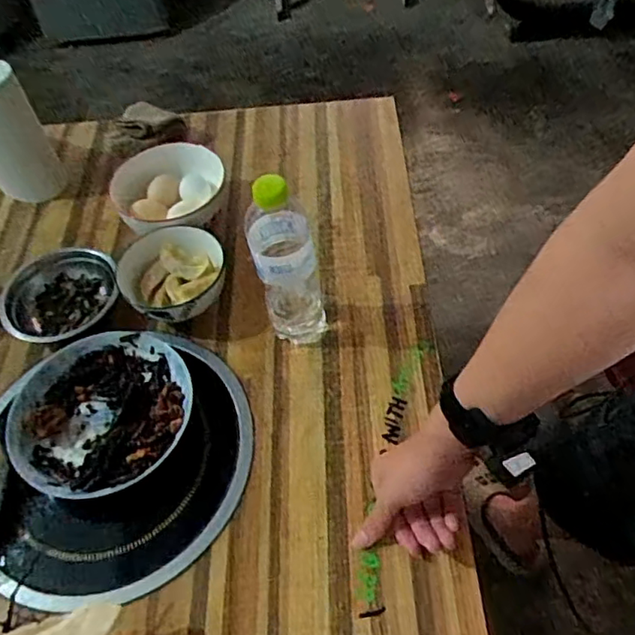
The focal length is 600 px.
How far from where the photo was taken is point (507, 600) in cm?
119.2

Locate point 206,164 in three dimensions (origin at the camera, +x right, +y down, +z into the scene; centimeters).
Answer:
(-15.5, -21.5, 84.0)

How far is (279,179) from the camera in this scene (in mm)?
564

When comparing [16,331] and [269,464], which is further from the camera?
[16,331]

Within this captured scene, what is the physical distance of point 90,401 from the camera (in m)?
0.685

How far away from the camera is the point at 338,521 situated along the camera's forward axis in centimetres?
58.8

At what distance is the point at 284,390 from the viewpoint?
0.683 metres

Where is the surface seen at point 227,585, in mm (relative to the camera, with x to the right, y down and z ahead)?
(-86, 255, 572)

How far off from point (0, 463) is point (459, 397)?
1.510 feet

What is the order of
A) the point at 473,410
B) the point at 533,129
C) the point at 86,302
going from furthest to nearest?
the point at 533,129 > the point at 86,302 > the point at 473,410

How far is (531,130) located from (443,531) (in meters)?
1.957

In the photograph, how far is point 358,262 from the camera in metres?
0.785

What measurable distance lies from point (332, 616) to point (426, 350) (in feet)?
1.002

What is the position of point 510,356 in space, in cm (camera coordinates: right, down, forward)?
(14.0, 2.8, 43.8)

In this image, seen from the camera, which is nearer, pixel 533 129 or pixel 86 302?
pixel 86 302

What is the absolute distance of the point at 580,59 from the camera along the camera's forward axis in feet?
7.481

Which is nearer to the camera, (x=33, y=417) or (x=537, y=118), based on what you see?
(x=33, y=417)

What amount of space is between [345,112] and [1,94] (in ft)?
1.628

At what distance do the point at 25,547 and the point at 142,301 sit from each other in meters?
0.292

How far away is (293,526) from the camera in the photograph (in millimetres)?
585

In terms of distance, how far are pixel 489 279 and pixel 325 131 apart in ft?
3.095

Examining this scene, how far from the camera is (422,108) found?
212.9 centimetres

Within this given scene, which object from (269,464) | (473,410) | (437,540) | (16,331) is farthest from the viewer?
(16,331)
